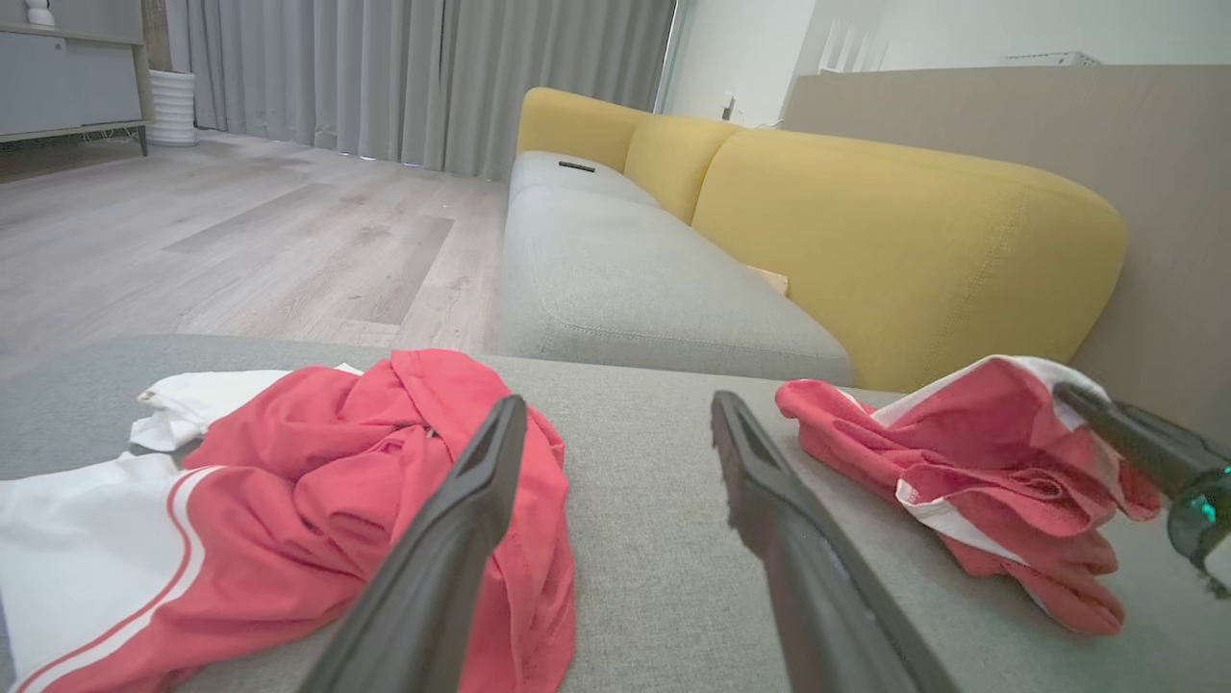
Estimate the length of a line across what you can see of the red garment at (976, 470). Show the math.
Real span ≈ 12.2 cm
Edges: (933, 530), (1057, 363)
Span in the image = sqrt((1057 - 933)^2 + (530 - 363)^2) = 208 px
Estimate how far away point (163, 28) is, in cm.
221.2
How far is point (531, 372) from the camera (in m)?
0.426
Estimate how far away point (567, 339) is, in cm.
63.7
